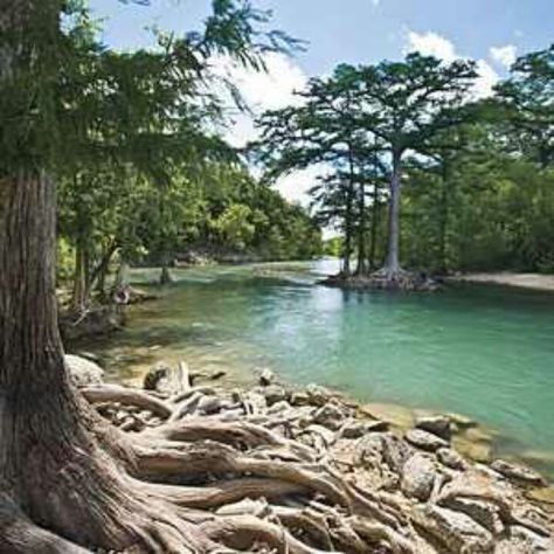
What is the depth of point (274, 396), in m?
8.85
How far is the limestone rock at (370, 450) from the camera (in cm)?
610.4
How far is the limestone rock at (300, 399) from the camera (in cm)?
890.6
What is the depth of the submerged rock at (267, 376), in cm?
1044.9
